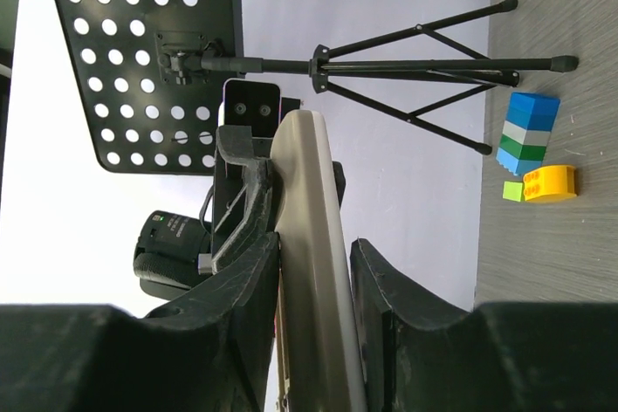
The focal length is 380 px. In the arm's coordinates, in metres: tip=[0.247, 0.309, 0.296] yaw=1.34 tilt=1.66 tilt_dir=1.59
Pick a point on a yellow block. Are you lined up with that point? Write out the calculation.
Yellow block: pixel (551, 180)
Spot straight below the gripper: right of the image
Offset right in the image ≈ 0.172 m (measured parallel to the ground, though from here the point appears left of the landing spot)
Offset up in the image ≈ 0.217 m
Image right, in the arm's axes = (cos(yaw), sin(yaw)) = (cos(1.34), sin(1.34)) = (0.229, 0.973)
Image up, in the arm's axes = (-sin(yaw), cos(yaw)) = (-0.973, 0.229)
Move = offset right · image right + offset up · image up = 0.172 · (0.229, 0.973) + 0.217 · (-0.973, 0.229) = (-0.172, 0.217) m
Goal = tip + move = (0.247, 0.309) + (-0.172, 0.217) = (0.075, 0.526) m
Length of the move = √((-0.172)² + 0.217²) = 0.277 m
Lined up (within 0.02 m)? 0.277 ≥ 0.02, so no
